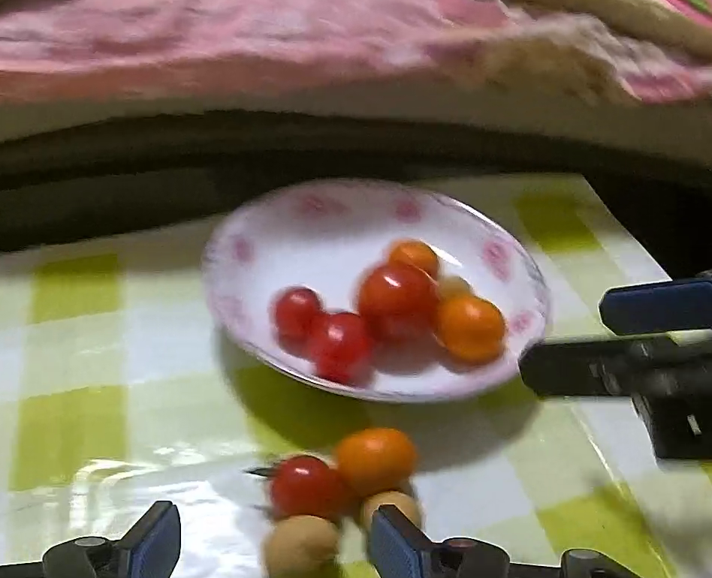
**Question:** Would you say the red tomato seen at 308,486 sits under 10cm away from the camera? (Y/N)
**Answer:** N.

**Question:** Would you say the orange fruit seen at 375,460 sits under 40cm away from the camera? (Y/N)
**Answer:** Y.

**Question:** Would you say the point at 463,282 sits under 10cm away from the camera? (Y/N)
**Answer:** N.

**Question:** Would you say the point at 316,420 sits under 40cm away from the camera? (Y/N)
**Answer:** Y.

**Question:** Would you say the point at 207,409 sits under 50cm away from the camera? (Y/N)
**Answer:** Y.

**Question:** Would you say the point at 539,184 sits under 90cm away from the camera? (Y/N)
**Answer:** Y.

